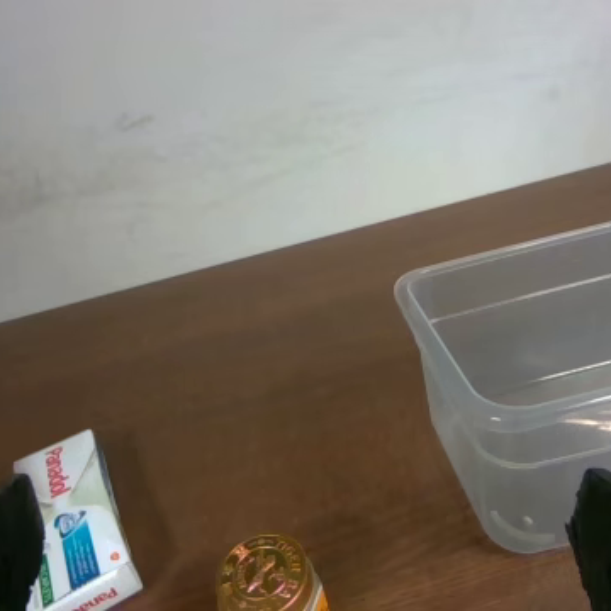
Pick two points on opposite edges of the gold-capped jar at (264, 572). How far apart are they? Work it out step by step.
True size ≈ 3.9 cm
Edges: (219, 572), (314, 572)
Apparent size = 314 − 219 = 95 px
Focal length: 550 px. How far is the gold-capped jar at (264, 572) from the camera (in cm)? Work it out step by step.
Distance from the camera = focal length × true size / apparent size = 550 × 3.9 / 95 = 22.6 cm
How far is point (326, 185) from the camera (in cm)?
61.4
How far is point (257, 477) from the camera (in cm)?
33.7
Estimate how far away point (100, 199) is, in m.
0.577
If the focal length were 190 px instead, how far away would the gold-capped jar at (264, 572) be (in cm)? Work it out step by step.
Distance from the camera = focal length × true size / apparent size = 190 × 3.9 / 95 = 7.8 cm
